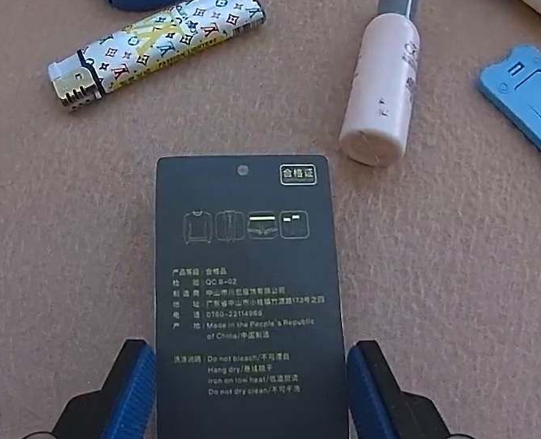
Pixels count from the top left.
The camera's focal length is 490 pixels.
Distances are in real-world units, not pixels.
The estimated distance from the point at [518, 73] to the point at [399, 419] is 5.5 inches.
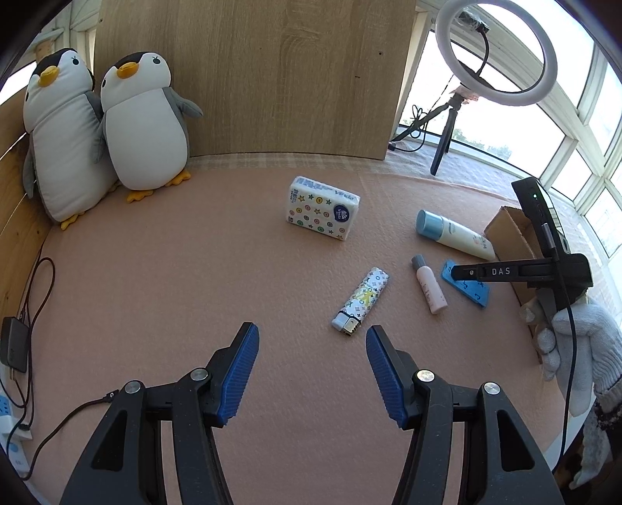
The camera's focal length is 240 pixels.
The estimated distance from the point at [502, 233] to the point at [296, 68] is 16.4 inches.
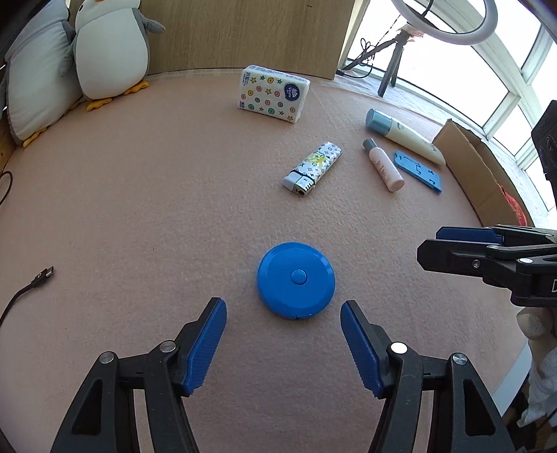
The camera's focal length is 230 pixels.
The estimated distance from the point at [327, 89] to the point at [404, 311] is 14.2 inches.
